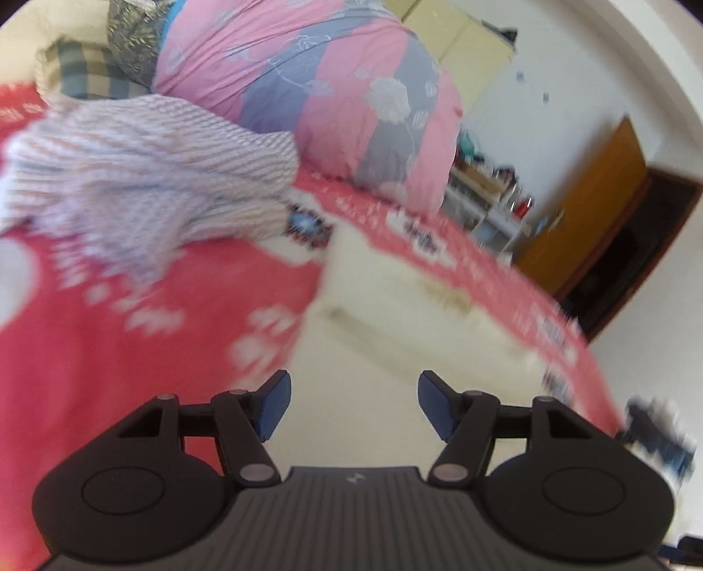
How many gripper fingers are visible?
There are two gripper fingers.
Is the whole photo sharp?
No, much of the scene is blurry, though the gripper in front is fairly sharp.
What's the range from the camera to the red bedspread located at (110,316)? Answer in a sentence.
The red bedspread located at (110,316) appears at a camera distance of 7.4 inches.
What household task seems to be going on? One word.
Folding
